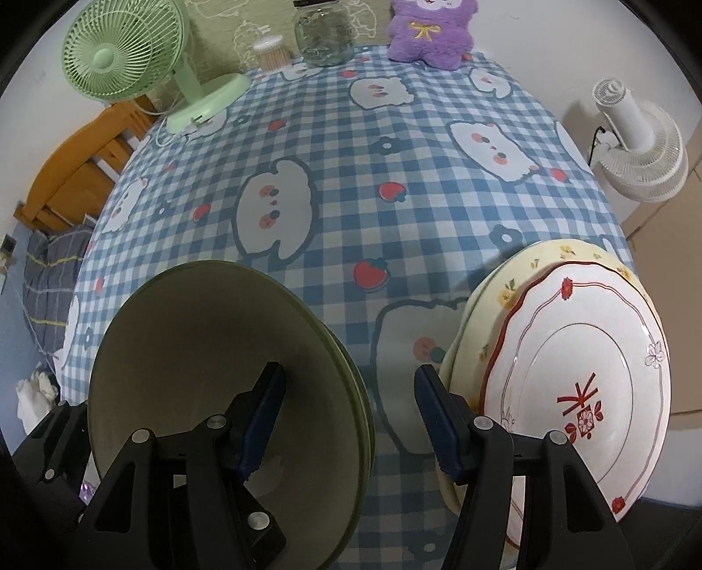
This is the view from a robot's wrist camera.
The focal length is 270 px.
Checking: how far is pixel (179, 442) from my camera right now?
66 millimeters
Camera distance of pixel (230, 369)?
116 millimeters
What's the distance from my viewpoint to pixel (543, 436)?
113 millimeters
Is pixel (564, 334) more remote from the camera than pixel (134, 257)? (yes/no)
no
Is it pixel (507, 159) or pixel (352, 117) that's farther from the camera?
pixel (352, 117)
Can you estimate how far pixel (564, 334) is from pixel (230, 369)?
192 millimeters
